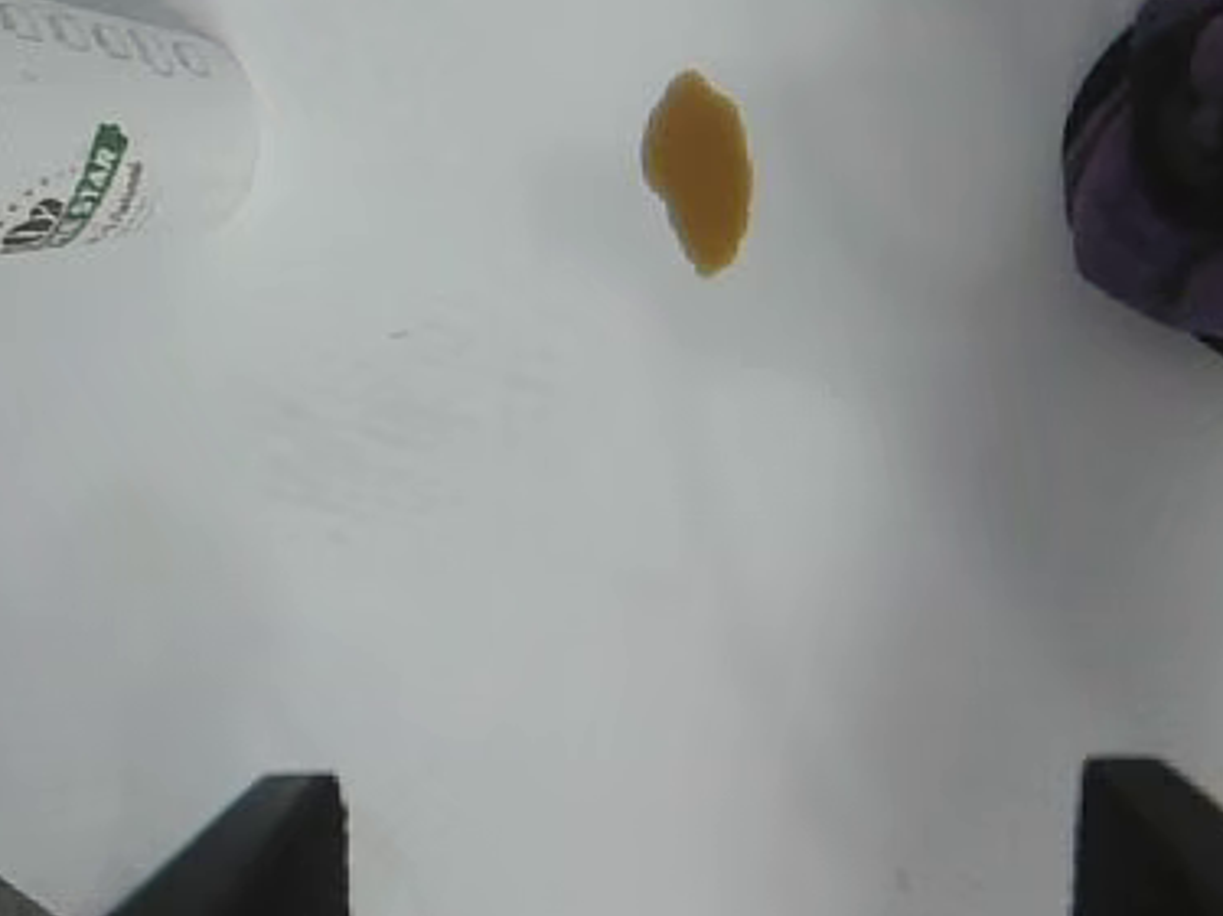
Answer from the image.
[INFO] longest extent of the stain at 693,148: 0.044 meters
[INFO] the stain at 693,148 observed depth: 0.379 meters
